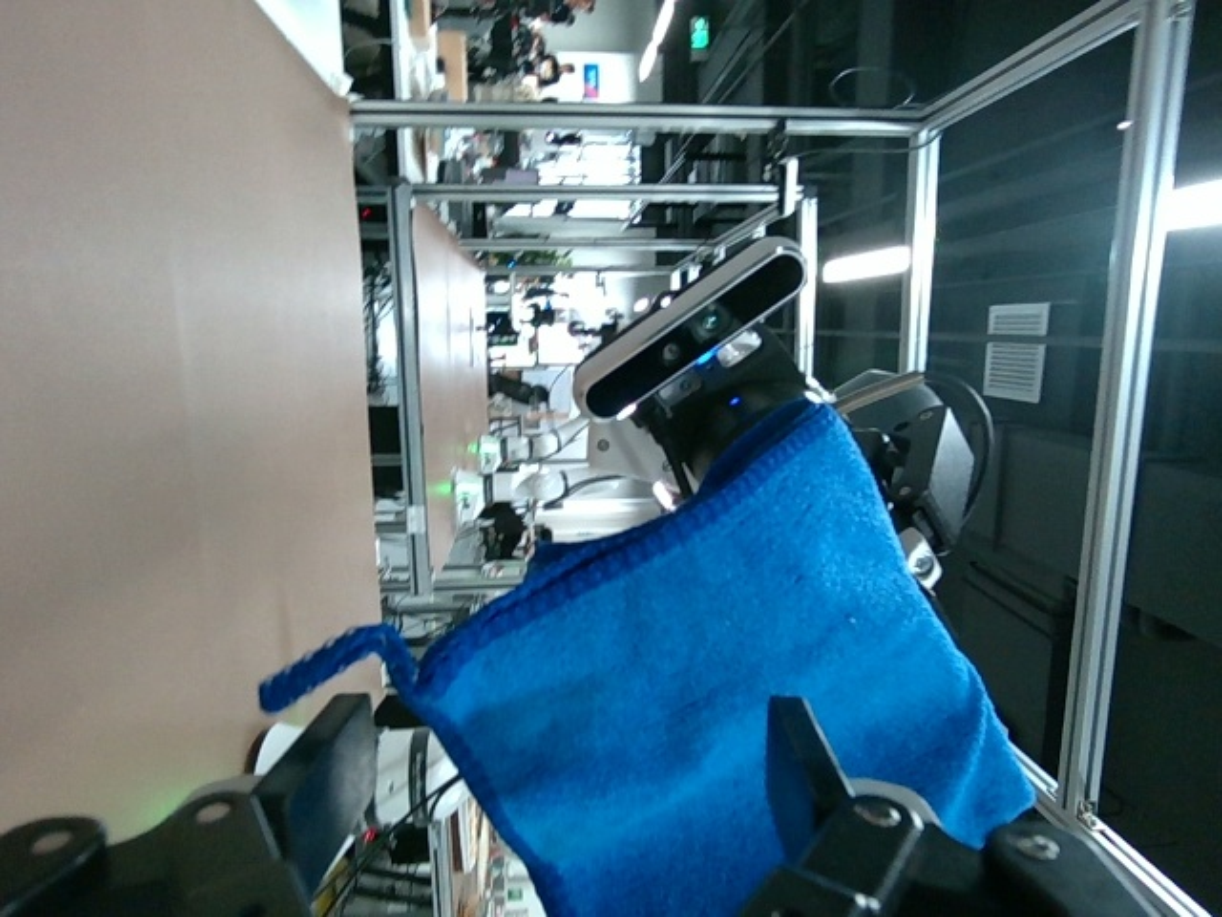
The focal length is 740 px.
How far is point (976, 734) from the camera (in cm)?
22.2
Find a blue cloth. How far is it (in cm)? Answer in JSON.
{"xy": [596, 705], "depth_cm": 19.7}
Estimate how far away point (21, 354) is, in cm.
52.8
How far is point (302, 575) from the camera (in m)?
1.103
